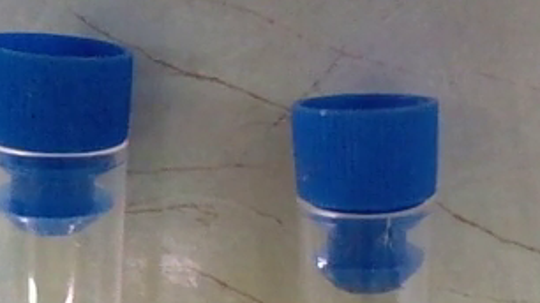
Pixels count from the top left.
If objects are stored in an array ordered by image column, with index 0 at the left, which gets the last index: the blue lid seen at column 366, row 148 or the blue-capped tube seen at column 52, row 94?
the blue lid
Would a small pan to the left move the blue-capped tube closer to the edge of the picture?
no
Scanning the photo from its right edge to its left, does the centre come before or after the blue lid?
after
